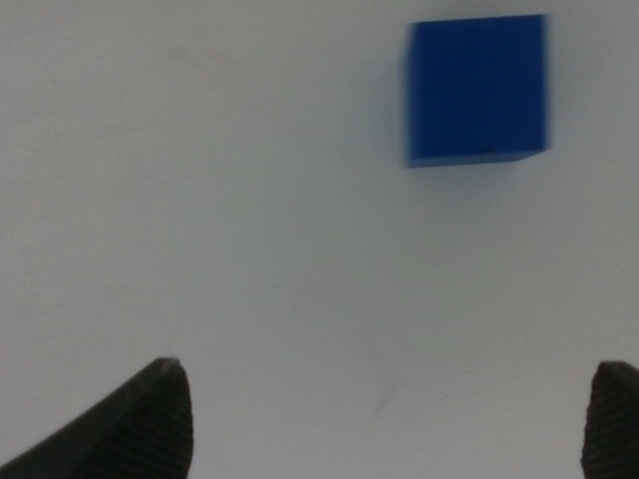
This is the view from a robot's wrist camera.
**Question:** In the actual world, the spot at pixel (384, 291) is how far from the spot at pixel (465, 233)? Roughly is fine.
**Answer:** 45 mm

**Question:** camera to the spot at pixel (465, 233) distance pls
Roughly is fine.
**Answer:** 290 mm

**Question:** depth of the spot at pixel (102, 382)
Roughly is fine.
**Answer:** 300 mm

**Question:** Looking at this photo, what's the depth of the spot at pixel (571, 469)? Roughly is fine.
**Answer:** 288 mm

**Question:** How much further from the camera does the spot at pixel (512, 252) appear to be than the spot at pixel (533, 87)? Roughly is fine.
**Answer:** 50 mm

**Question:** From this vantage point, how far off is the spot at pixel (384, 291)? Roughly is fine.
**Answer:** 292 mm

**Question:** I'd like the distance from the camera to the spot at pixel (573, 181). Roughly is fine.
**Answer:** 287 mm

